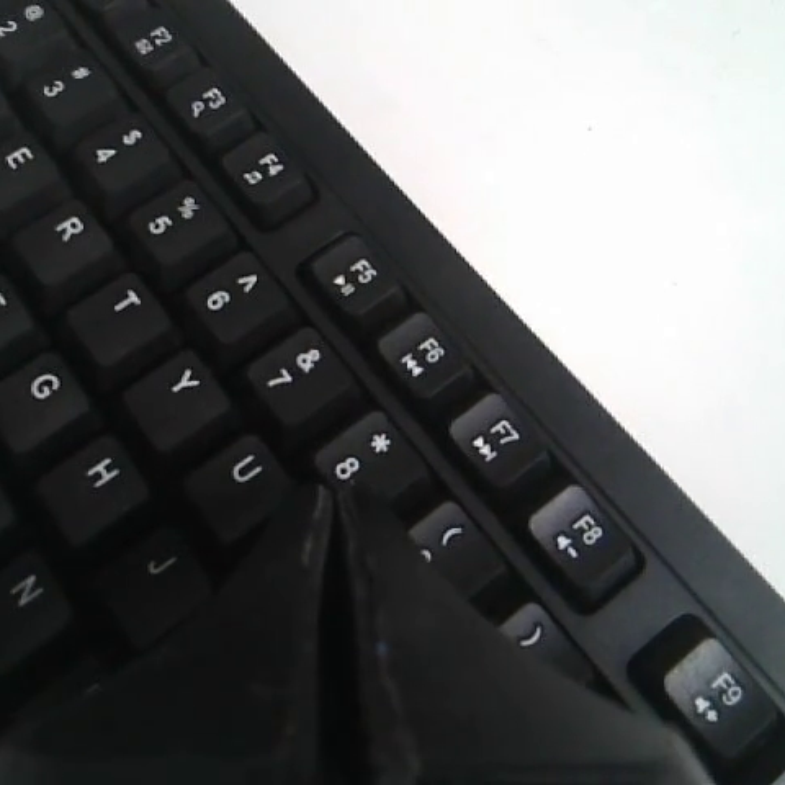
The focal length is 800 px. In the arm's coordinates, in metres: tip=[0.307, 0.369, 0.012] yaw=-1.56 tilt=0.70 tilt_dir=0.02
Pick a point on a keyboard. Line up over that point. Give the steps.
Keyboard: at (112, 306)
Going straight down, the gripper lands at: (332, 587)
Offset right in the picture ≈ -0.039 m
Offset up in the picture ≈ 0.046 m
Picture right, in the arm's axes = (cos(yaw), sin(yaw)) = (cos(-1.56), sin(-1.56)) = (0.011, -1.000)
Picture up, in the arm's axes = (-sin(yaw), cos(yaw)) = (1.000, 0.011)
Move = offset right × picture right + offset up × picture up = -0.039 × (0.011, -1.000) + 0.046 × (1.000, 0.011) = (0.046, 0.040) m
Target = tip + move = (0.307, 0.369) + (0.046, 0.040) = (0.353, 0.409) m
Length of the move = √(0.046² + 0.040²) = 0.061 m
Lined up already (within 0.02 m)? 0.061 ≥ 0.02, so no
